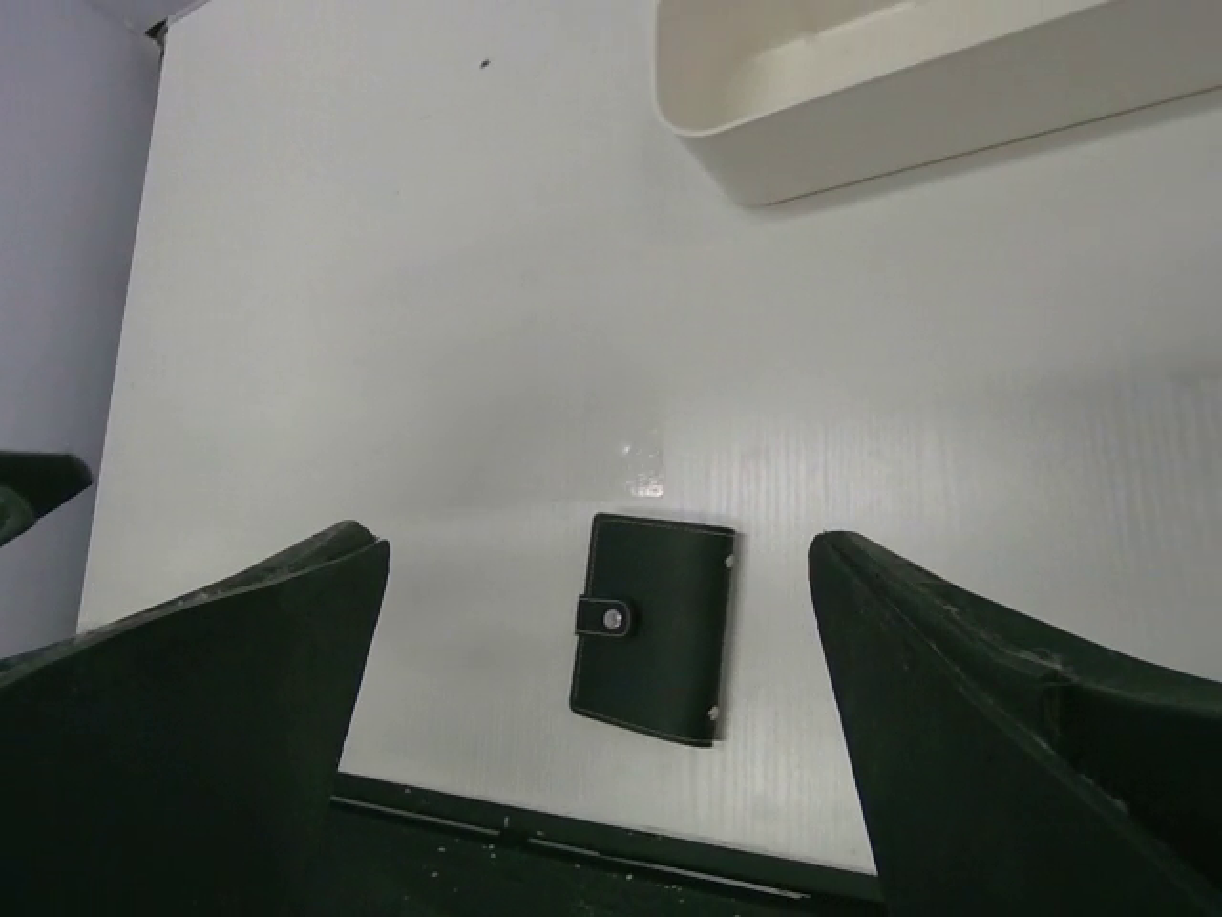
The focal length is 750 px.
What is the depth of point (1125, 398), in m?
0.302
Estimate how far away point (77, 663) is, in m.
0.076
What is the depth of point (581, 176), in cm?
46.3
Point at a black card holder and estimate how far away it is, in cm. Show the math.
Location: (652, 610)
Opposite edges: (641, 731), (661, 520)
Span in the image = √((661 − 641)² + (731 − 520)²) = 212 px
True span ≈ 10.4 cm
Distance from the camera = focal length × true span / span in the image = 750 × 10.4 / 212 = 36.8 cm
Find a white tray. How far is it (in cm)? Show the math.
Location: (888, 86)
Opposite edges: (657, 102), (1158, 102)
Span in the image = 1158 − 657 = 501 px
True span ≈ 21.0 cm
Distance from the camera = focal length × true span / span in the image = 750 × 21.0 / 501 = 31.4 cm
